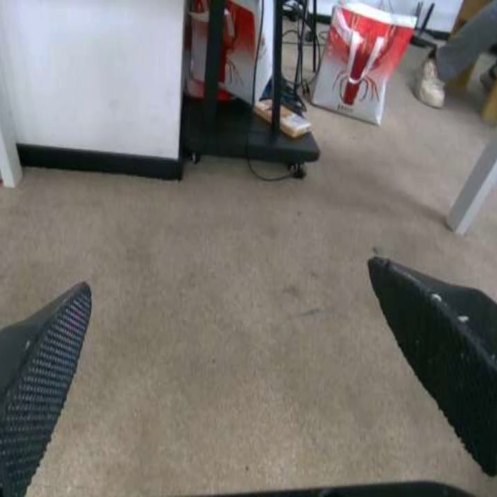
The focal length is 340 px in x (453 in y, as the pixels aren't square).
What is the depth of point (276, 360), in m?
0.599
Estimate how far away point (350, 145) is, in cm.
121.4
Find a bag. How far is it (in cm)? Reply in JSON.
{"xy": [368, 39], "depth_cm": 124.4}
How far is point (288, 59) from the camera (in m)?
1.765
